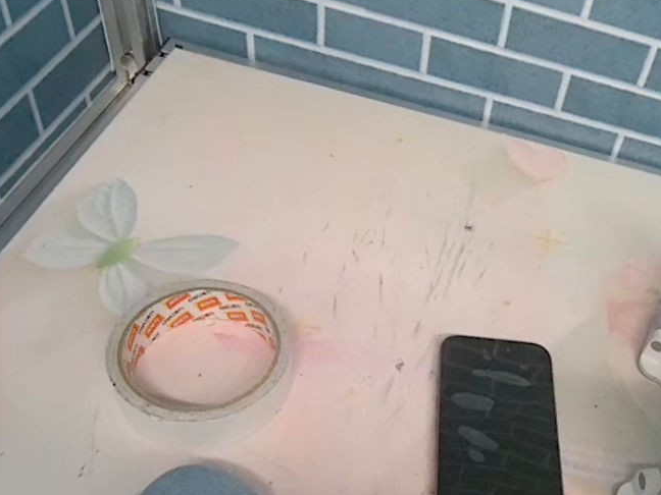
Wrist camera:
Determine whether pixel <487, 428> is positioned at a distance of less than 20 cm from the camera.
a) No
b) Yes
a
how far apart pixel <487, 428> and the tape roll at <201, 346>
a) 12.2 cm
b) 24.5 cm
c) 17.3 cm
c
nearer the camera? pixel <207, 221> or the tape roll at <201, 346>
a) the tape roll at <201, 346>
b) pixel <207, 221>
a
